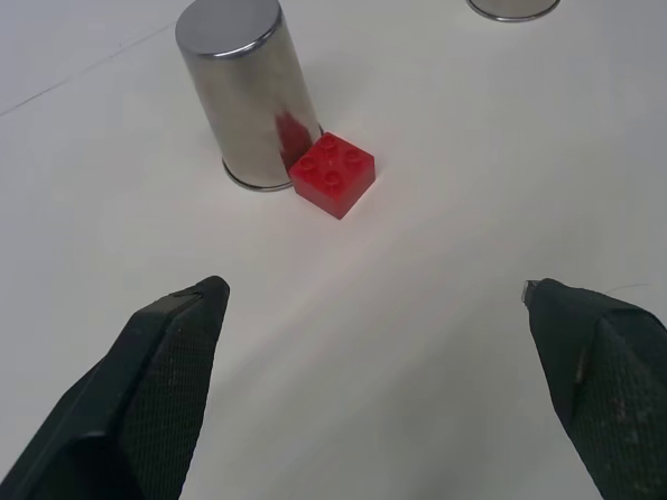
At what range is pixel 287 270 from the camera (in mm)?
216

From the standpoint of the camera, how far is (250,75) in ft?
0.62

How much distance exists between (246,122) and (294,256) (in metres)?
0.07

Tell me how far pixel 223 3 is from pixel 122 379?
18.3 centimetres

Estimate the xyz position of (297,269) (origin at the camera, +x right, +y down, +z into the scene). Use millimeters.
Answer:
(-17, 10, 215)

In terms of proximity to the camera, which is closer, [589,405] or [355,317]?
[589,405]

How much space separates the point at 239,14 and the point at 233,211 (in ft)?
0.31

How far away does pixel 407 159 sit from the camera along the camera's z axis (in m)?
0.23

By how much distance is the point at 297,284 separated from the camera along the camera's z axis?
212 mm

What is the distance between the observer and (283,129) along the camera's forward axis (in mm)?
214

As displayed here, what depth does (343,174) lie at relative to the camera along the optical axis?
8.49 inches

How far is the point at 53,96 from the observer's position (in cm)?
29.8

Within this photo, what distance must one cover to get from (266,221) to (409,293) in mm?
83

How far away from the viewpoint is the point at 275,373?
0.19m

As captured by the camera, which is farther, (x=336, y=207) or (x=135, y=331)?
(x=336, y=207)

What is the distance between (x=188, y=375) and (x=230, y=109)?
153 mm

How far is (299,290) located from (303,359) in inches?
1.34

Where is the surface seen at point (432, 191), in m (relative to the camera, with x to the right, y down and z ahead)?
(0.050, -0.030, 0.225)

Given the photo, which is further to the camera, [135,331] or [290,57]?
[290,57]

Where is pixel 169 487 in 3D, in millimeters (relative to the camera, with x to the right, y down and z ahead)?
(-26, 38, 69)

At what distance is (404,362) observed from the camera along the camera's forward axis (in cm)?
17.9
